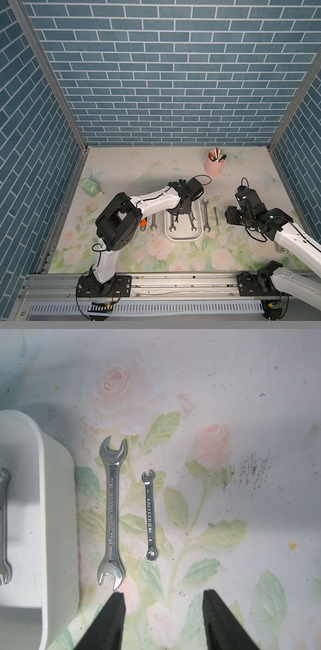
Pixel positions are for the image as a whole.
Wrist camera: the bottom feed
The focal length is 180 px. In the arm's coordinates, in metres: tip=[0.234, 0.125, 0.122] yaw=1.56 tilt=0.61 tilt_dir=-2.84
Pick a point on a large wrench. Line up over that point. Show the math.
Large wrench: pixel (111, 512)
Where the gripper would land: (179, 553)
Error right in the image ≈ -0.084 m
Error up in the image ≈ 0.043 m
Image right, in the arm's axes = (cos(yaw), sin(yaw)) = (cos(1.56), sin(1.56)) = (0.011, 1.000)
Image up, in the arm's axes = (-sin(yaw), cos(yaw)) = (-1.000, 0.011)
Move = error right × image right + error up × image up = -0.084 × (0.011, 1.000) + 0.043 × (-1.000, 0.011) = (-0.044, -0.084) m
Target = tip + move = (0.234, 0.125) + (-0.044, -0.084) = (0.190, 0.041) m
Distance to move = √((-0.044)² + (-0.084)²) = 0.095 m
Already lined up (within 0.02 m)? 0.095 ≥ 0.02, so no
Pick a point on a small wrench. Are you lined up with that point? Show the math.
Small wrench: pixel (150, 515)
Where the gripper would land: (179, 553)
Error right in the image ≈ -0.035 m
Error up in the image ≈ 0.040 m
Image right, in the arm's axes = (cos(yaw), sin(yaw)) = (cos(1.56), sin(1.56)) = (0.011, 1.000)
Image up, in the arm's axes = (-sin(yaw), cos(yaw)) = (-1.000, 0.011)
Move = error right × image right + error up × image up = -0.035 × (0.011, 1.000) + 0.040 × (-1.000, 0.011) = (-0.040, -0.035) m
Target = tip + move = (0.234, 0.125) + (-0.040, -0.035) = (0.194, 0.090) m
Distance to move = √((-0.040)² + (-0.035)²) = 0.053 m
Lined up (within 0.02 m)? 0.053 ≥ 0.02, so no
